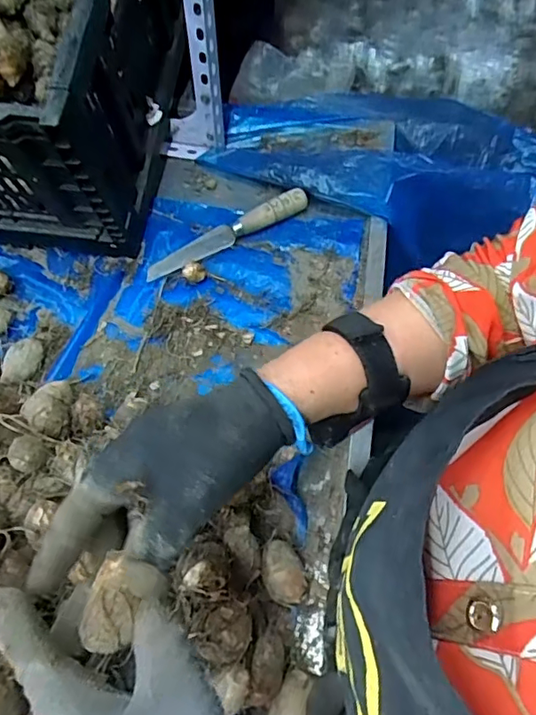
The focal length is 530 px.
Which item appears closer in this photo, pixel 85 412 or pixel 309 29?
pixel 85 412

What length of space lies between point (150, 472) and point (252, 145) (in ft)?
1.81

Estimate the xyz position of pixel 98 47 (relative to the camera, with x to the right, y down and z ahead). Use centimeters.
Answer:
(-15.4, -28.3, 48.5)

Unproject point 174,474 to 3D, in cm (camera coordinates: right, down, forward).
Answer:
(-4.9, 6.1, 27.7)

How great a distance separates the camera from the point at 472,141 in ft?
2.44

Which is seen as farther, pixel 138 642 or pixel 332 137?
pixel 332 137

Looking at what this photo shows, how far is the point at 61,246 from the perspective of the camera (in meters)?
0.63

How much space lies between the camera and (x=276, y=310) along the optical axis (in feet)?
1.93

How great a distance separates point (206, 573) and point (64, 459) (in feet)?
0.51

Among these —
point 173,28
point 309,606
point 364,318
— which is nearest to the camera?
point 364,318

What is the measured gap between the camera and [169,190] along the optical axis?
0.68 meters

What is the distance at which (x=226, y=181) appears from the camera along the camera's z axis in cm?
68.2

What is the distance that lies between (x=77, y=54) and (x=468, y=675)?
482 millimetres

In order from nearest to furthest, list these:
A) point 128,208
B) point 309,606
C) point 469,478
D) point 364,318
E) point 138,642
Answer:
point 469,478 → point 138,642 → point 364,318 → point 309,606 → point 128,208

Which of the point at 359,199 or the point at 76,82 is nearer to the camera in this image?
the point at 76,82

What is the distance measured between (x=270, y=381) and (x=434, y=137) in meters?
0.59

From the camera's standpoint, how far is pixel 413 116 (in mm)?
734

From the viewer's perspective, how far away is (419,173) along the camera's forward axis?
0.61 m

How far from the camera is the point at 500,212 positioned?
2.142 feet

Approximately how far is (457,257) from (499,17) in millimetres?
1027

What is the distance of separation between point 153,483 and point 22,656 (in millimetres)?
95

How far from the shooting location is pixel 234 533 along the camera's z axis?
43.7cm

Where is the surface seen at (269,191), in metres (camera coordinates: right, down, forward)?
(0.002, -0.210, 0.670)
